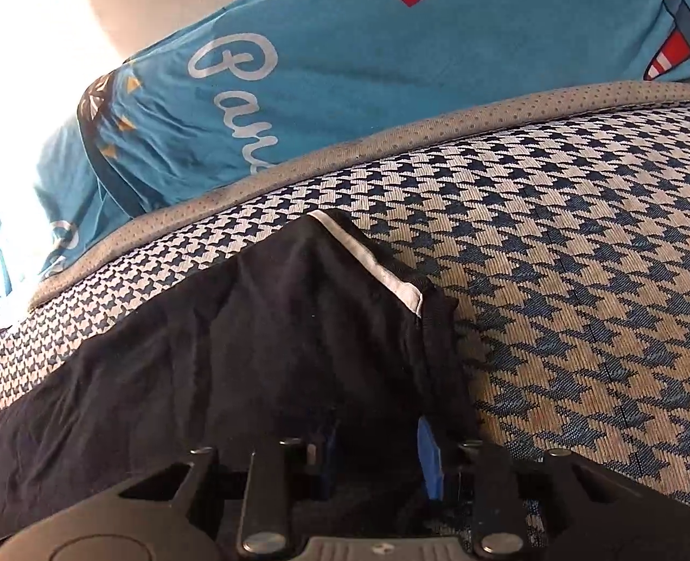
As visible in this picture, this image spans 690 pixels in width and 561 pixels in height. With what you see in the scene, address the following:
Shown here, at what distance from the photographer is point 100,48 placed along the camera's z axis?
366 millimetres

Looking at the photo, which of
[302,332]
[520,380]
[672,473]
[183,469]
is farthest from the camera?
[302,332]

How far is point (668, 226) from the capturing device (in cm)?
18.0

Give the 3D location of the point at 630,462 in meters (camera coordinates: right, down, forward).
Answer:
(0.109, 0.068, 0.115)

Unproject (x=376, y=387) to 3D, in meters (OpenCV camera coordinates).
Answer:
(0.013, 0.045, 0.167)

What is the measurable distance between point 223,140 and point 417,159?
7.27 inches

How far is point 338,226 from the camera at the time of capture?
0.743ft

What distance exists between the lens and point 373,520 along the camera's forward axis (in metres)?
0.134

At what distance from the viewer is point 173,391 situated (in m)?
0.202

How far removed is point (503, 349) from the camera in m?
0.173

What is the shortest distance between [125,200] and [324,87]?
9.06 inches

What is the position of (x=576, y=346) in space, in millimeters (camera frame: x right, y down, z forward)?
(104, 28, 159)

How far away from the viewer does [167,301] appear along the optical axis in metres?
0.246

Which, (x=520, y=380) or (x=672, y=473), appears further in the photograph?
(x=520, y=380)

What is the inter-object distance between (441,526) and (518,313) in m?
0.105

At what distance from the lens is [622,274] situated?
0.569 feet

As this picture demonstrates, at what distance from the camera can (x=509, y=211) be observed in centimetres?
22.9

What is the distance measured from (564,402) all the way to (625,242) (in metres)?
0.105

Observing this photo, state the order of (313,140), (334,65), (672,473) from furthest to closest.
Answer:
(313,140), (334,65), (672,473)

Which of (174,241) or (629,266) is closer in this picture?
(629,266)

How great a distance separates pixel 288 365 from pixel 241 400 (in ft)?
0.095

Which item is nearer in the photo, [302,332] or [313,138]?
[302,332]

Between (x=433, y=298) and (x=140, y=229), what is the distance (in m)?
0.320
